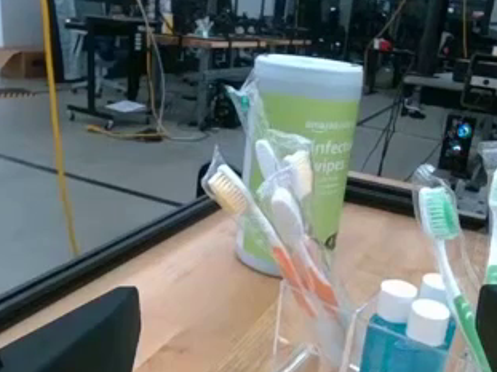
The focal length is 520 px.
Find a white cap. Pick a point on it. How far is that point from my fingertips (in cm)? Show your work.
Where the fingertips would meet: pixel (306, 303), depth ≈ 11.0 cm
White cap: pixel (430, 312), depth ≈ 30.4 cm
Forward = object depth - fingertip depth = 30.4 - 11.0 = 19.4 cm
Right of the fingertips ≈ 9.1 cm
Down from the fingertips ≈ 3.9 cm
Straight-line distance = √(forward² + right² + down²) = √(19.4² + 9.1² + 3.9²) = 21.8 cm
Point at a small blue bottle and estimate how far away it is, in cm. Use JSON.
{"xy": [398, 294], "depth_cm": 32.0}
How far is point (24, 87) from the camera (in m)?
5.860
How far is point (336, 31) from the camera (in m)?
5.181
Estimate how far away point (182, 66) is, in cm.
501.9
